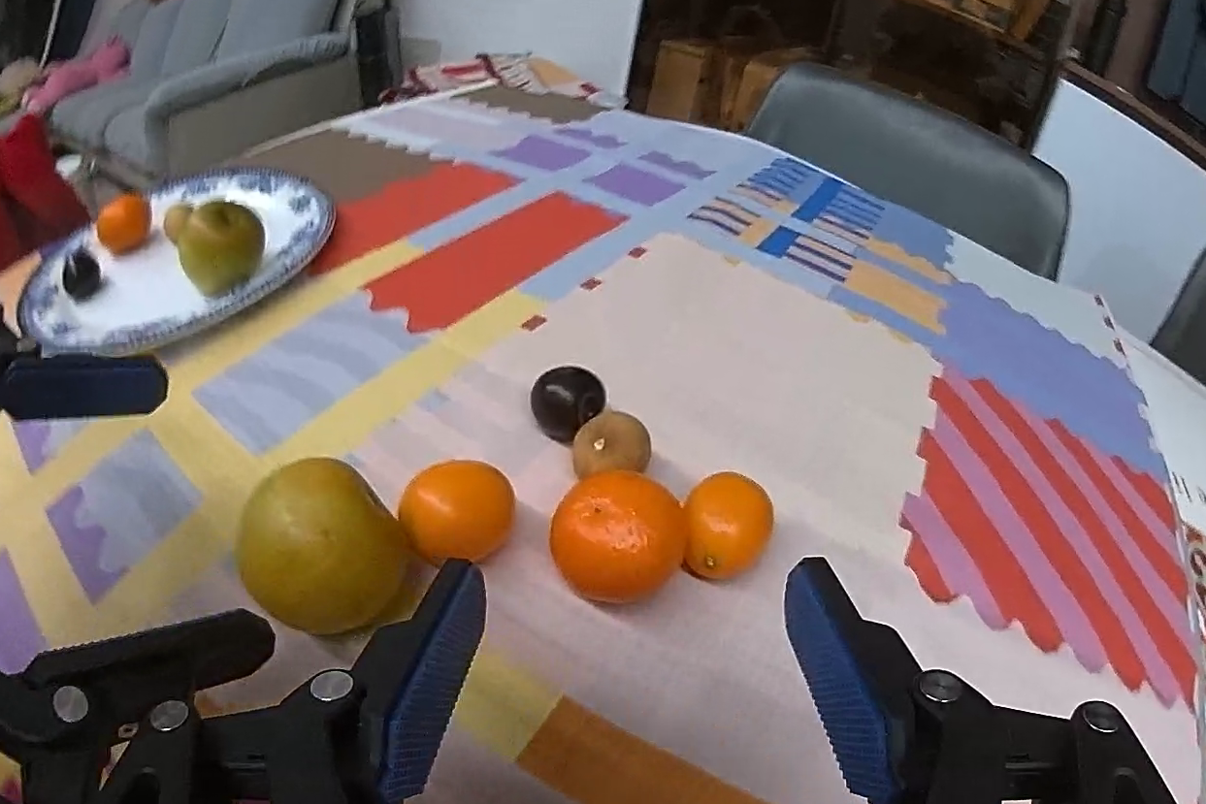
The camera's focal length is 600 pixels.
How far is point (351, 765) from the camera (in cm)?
6.1
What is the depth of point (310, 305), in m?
0.26
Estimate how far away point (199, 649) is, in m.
0.08
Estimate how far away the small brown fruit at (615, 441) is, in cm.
20.3
